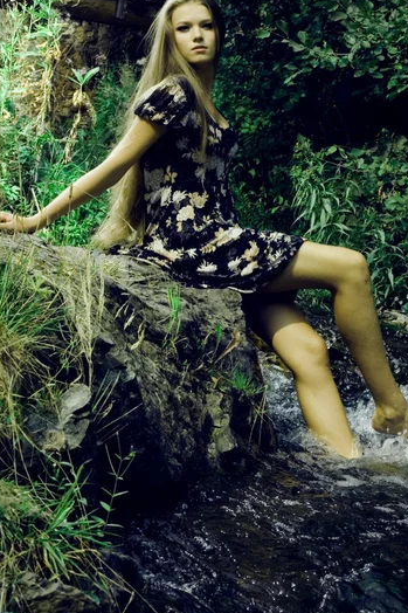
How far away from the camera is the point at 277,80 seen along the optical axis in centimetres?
723

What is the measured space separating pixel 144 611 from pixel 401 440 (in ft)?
6.49

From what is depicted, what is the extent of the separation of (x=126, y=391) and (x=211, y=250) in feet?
3.29

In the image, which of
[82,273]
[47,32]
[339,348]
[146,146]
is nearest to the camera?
[82,273]

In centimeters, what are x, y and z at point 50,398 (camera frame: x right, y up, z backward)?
(-40, -24, -242)

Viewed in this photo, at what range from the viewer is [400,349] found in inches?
214

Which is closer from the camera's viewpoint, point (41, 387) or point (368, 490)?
point (41, 387)

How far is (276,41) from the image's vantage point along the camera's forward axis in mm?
6829

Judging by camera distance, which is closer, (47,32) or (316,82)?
(47,32)

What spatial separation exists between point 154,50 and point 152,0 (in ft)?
19.3

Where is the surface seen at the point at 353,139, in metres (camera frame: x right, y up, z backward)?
(1.19, 1.33, -7.36)

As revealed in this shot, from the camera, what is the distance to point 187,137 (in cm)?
357

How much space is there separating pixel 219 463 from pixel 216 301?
28.9 inches

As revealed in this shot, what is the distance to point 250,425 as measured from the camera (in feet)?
11.2

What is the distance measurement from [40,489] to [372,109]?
5.69 meters

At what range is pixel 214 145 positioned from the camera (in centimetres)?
367

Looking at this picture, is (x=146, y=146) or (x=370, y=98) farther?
(x=370, y=98)

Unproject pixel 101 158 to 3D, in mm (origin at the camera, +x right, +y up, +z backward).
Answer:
(-795, 1143, -7156)

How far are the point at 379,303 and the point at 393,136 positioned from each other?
1314 millimetres

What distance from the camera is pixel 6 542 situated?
191 cm

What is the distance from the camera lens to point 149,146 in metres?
3.44

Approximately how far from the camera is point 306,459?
3434mm

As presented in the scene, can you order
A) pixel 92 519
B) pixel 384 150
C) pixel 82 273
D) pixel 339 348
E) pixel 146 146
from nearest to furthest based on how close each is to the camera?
pixel 92 519 < pixel 82 273 < pixel 146 146 < pixel 339 348 < pixel 384 150
